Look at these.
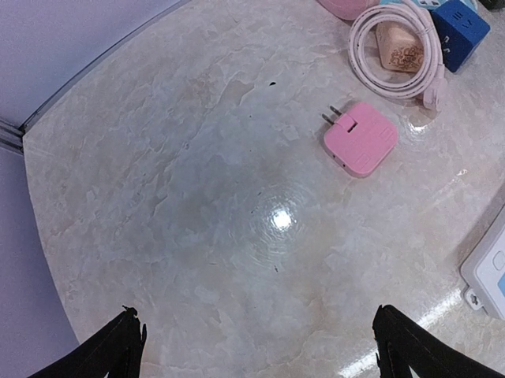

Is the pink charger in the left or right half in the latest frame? Right
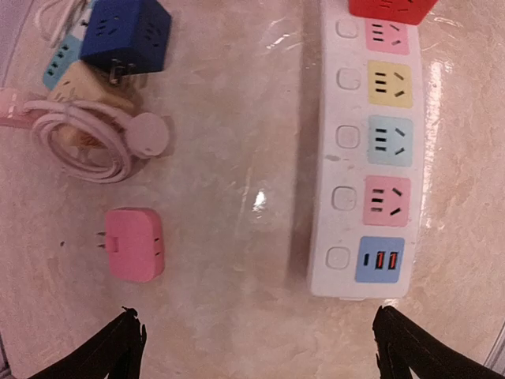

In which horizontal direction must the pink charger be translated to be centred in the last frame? Right
